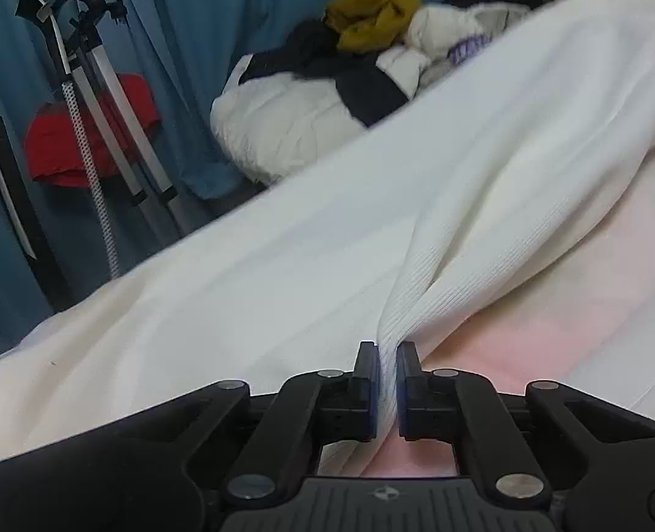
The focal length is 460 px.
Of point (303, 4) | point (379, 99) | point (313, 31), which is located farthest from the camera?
point (303, 4)

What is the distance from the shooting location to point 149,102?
1.21 metres

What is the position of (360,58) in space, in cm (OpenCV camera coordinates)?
(6.4, -45.2, 94.7)

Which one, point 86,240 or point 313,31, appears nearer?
point 313,31

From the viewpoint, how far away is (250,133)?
3.009 ft

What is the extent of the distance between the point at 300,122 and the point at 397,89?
0.656ft

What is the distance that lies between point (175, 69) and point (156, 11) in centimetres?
19.0

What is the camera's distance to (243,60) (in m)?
1.23

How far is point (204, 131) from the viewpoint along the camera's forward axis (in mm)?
1313

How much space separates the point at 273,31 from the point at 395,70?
0.57m

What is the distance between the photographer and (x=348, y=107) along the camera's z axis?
868 millimetres

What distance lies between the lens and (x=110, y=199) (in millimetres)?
1264

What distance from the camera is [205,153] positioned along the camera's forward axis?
1.34m

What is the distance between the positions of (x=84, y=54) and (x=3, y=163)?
332 mm

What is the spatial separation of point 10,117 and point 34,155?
22.2cm

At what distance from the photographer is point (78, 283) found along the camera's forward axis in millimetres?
1330

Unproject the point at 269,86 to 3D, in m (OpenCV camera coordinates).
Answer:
(-0.145, -0.422, 1.043)

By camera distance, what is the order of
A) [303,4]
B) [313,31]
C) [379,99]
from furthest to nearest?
[303,4]
[313,31]
[379,99]

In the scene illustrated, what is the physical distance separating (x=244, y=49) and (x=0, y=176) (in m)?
0.78

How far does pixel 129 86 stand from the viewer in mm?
1165

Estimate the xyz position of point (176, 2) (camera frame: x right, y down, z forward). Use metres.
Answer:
(-0.456, -0.744, 1.137)

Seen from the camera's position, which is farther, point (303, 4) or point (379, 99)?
point (303, 4)

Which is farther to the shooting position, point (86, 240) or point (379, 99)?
point (86, 240)
